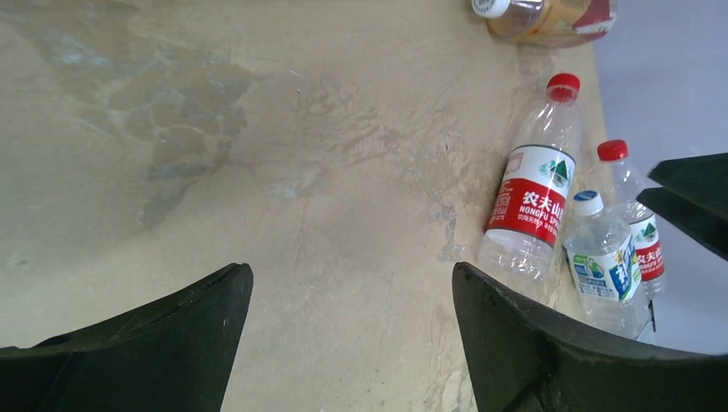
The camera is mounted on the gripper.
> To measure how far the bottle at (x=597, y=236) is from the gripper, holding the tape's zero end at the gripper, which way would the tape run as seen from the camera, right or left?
right
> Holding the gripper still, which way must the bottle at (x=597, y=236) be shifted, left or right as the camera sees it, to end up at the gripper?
left
